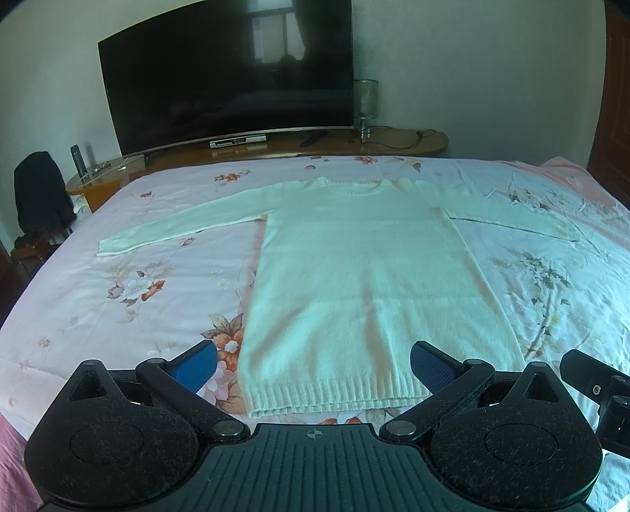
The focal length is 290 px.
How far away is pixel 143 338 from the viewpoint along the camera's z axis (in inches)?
14.08

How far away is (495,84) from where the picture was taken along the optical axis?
3.795 ft

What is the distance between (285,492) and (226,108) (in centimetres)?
139.0

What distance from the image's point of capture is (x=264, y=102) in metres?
1.12

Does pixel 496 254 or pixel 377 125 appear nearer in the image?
pixel 496 254

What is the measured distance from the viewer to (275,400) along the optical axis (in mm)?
296

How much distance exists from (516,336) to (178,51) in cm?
149.5

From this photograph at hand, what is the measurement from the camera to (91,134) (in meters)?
1.36

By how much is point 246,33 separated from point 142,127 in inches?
26.74

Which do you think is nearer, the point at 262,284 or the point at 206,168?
the point at 262,284

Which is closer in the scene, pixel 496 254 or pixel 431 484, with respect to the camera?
pixel 431 484

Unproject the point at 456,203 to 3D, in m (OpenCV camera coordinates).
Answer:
(0.328, -0.162, 0.621)

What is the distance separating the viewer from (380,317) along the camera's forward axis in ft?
1.25

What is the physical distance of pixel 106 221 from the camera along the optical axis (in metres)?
0.62

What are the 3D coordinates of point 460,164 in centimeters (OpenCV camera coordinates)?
(45.9, -34.8, 81.9)

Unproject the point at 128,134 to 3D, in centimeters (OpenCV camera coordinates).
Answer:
(-95.8, -70.6, 115.6)

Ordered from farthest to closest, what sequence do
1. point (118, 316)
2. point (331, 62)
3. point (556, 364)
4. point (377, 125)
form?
point (377, 125), point (331, 62), point (118, 316), point (556, 364)

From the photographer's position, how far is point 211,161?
116.9 cm

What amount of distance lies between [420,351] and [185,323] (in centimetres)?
34.7

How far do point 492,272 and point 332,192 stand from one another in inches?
15.22

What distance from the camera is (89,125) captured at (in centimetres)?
131.2

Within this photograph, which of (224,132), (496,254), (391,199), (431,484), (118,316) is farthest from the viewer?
(224,132)

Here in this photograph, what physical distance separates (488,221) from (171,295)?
63.9 cm
